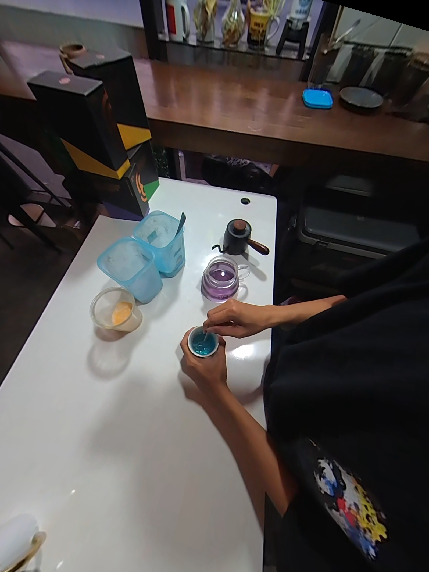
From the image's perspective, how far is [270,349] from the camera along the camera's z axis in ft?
1.542

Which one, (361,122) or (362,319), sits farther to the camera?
(361,122)

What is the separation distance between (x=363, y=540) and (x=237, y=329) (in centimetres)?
24.9

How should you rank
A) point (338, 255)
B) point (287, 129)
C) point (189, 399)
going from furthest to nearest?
point (338, 255) → point (287, 129) → point (189, 399)

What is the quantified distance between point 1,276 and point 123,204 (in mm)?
1569

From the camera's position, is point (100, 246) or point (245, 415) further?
point (100, 246)

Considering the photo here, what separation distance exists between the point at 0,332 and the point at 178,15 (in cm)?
208.2

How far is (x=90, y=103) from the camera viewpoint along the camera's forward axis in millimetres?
342

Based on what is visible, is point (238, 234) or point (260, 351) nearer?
point (260, 351)

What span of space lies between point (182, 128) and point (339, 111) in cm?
54.1

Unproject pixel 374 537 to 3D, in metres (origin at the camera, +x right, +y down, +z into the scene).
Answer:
(0.136, 0.214, 0.161)

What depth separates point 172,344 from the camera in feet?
1.537

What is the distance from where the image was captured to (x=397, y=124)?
2.001 ft

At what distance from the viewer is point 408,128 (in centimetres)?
61.5

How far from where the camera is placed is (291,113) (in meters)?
0.602

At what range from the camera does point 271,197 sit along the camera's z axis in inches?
26.90

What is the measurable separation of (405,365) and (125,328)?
489 mm

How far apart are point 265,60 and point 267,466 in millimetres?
1193

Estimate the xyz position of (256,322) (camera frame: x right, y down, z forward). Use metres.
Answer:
(0.076, 0.067, 0.346)

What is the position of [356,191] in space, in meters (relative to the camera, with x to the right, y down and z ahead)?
(0.638, -0.424, 0.853)

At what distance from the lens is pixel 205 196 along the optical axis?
703 mm

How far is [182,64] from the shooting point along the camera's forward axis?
74.5cm

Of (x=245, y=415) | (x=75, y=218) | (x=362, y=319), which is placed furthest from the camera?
(x=75, y=218)
